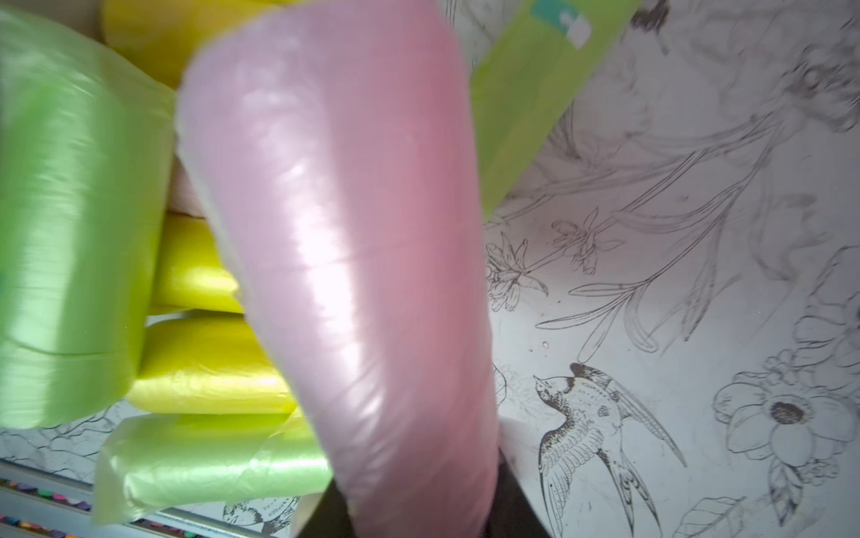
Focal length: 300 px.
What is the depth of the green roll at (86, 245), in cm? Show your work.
True span ≈ 14.6 cm
Endpoints: (86, 37), (86, 415)
Span in the image = 415 − 37 = 378 px
Distance = focal length × true span ÷ span in the image = 300 × 14.6 ÷ 378 = 11.6 cm
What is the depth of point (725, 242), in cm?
19.2
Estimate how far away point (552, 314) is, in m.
0.201
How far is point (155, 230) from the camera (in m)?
0.139
